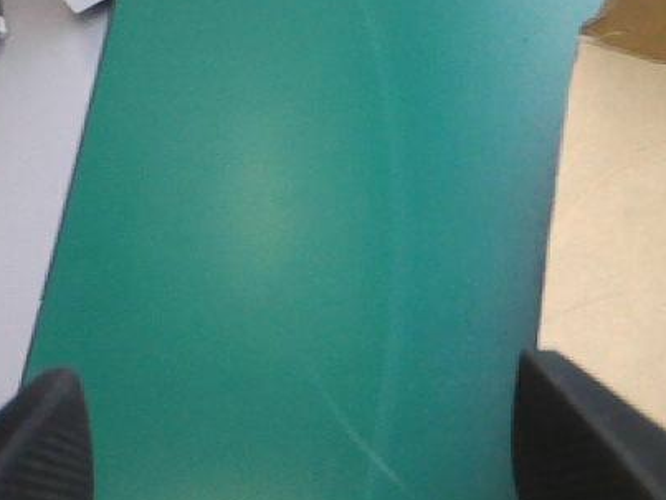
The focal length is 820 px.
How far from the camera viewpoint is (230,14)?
492 mm

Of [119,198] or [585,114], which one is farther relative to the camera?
[119,198]

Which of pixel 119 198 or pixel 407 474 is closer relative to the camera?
pixel 407 474

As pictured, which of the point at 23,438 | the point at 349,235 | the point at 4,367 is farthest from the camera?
the point at 4,367

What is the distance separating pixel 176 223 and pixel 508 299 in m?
0.179

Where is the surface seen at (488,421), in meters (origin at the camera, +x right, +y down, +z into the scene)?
(0.066, 0.073, 0.358)

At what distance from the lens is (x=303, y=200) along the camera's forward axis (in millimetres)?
425

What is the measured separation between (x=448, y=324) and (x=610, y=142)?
0.107 m

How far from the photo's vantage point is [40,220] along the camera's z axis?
4.930ft

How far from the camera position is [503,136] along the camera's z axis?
1.352 feet

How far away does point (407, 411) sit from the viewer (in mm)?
368

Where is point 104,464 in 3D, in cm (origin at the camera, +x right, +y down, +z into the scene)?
(-10.9, 10.2, 39.2)

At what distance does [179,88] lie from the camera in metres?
0.478

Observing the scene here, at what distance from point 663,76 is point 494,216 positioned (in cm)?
9.8

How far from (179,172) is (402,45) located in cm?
14.3

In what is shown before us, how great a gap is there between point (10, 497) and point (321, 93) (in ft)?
1.246

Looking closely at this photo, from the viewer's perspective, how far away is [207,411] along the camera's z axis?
39.1cm

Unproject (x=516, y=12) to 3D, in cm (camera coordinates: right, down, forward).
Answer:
(9.8, -12.9, 44.1)

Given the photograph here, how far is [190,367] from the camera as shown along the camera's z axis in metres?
0.402

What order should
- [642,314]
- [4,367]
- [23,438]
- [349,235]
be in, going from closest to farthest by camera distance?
[23,438] → [642,314] → [349,235] → [4,367]

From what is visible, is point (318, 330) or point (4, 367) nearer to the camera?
point (318, 330)

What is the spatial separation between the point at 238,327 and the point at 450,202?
12.1 centimetres

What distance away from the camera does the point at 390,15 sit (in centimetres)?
46.1
